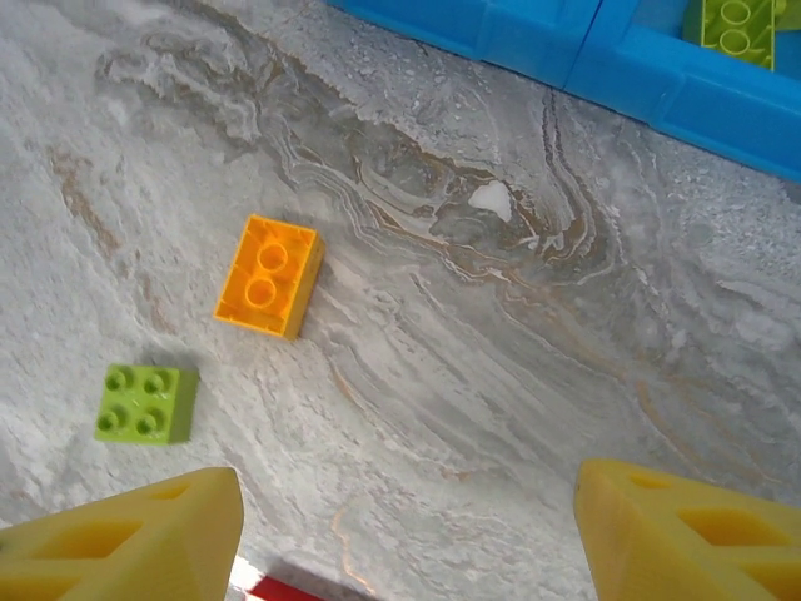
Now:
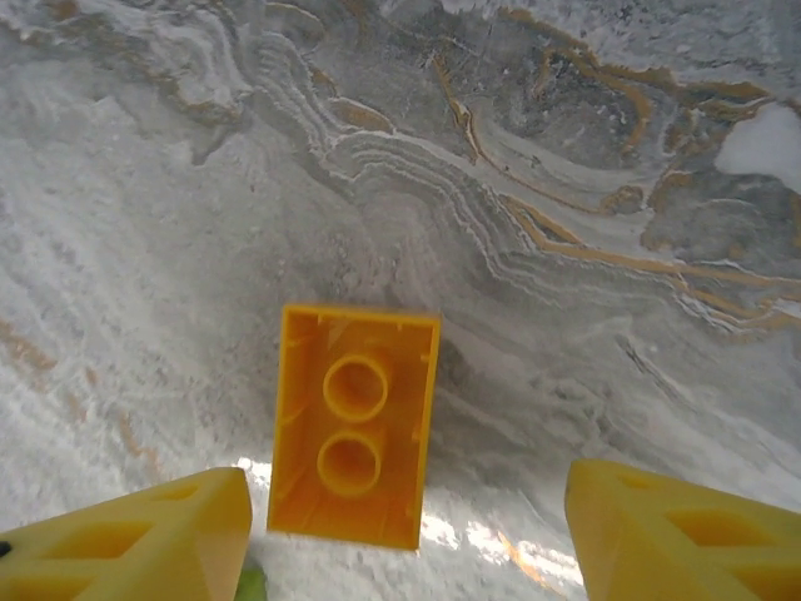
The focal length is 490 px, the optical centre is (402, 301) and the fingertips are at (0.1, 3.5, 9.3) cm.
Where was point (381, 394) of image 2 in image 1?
[283, 261]
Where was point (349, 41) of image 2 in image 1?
[312, 123]
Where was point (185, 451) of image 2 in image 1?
[176, 301]
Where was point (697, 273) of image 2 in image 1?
[454, 249]
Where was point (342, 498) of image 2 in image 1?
[253, 308]
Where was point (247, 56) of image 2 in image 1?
[262, 121]
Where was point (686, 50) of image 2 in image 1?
[461, 152]
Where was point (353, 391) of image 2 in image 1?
[271, 259]
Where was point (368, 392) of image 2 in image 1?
[278, 260]
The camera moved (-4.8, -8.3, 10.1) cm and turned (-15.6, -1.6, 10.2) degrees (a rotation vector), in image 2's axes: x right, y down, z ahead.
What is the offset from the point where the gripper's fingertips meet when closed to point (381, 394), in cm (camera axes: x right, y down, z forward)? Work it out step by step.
Same point in image 1: (283, 261)
Lens distortion: small
With the camera's turn undone = (283, 261) rotated by (15.6, 1.6, -10.2) degrees = (273, 144)
Shift in y = 144 - 394 = -250 px
Pixels from centre = 144 - 301 = -157 px
Depth = (focal length * move down - pixels from centre * move ahead) / shift = (490 * (-8.3) - (-157) * 10.1) / (-250) = (-4067 - (-1585.7)) / (-250) = -2481.3 / (-250) = 9.9 cm
Right of the camera = (x - centre x) * depth / focal length = (381 - 402) * 9.9 / 490 = -0.4 cm
Down from the camera = (y - centre y) * depth / focal length = (394 - 301) * 9.9 / 490 = 1.9 cm
Offset = (right, down, depth) - fingertips = (-0.4, 1.9, 9.9) - (0.1, 3.5, 9.3) = (-0.5, -1.6, 0.6) cm
Between the fingers? maybe
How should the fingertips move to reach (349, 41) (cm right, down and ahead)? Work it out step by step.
Same point in image 1: (312, 123)
Lens distortion: small
With the camera's turn undone = (312, 123) rotated by (15.6, 1.6, -10.2) degrees = (267, -25)
Shift in x = 267 - 349 = -82 px
Pixels from centre = 267 - 402 = -135 px
Depth = (focal length * move right - pixels from centre * move ahead) / shift = (490 * (-4.8) - (-135) * 10.1) / (-82) = (-2352 - (-1363.5)) / (-82) = -988.5 / (-82) = 12.1 cm
Right of the camera = (x - centre x) * depth / focal length = (349 - 402) * 12.1 / 490 = -1.3 cm
Down from the camera = (y - centre y) * depth / focal length = (41 - 301) * 12.1 / 490 = -6.4 cm
Offset = (right, down, depth) - fingertips = (-1.3, -6.4, 12.1) - (0.1, 3.5, 9.3) = (-1.4, -9.9, 2.8) cm
Between the fingers? no
